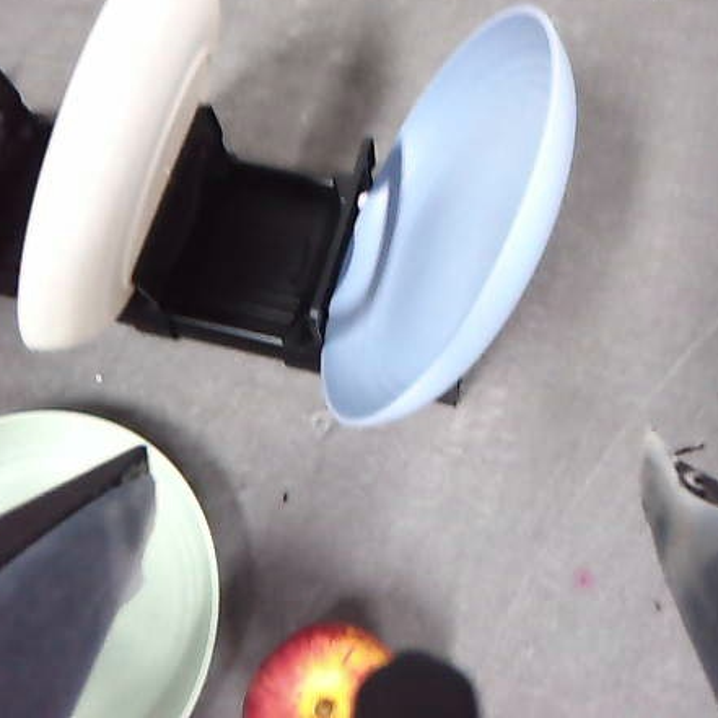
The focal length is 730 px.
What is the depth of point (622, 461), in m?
0.386
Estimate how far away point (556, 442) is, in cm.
39.2
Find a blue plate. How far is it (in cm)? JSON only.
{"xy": [463, 215], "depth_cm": 35.1}
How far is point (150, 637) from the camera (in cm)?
36.7
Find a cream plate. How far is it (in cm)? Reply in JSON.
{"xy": [114, 140], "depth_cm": 26.5}
